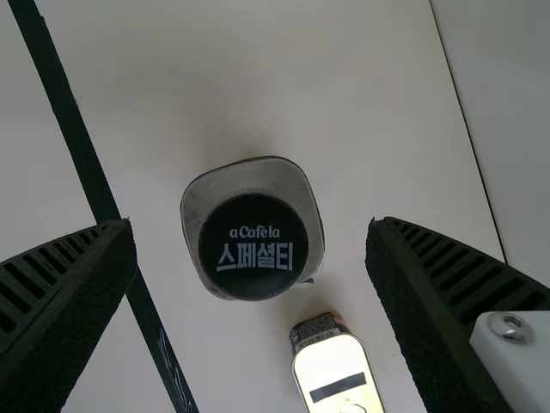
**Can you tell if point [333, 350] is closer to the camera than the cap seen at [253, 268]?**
no

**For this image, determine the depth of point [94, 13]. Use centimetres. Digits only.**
26.3

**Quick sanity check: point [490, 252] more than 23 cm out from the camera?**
yes

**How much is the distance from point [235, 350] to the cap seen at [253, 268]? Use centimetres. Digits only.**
20.0

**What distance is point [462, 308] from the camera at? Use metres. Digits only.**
0.071

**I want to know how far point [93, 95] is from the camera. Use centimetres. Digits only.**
26.7

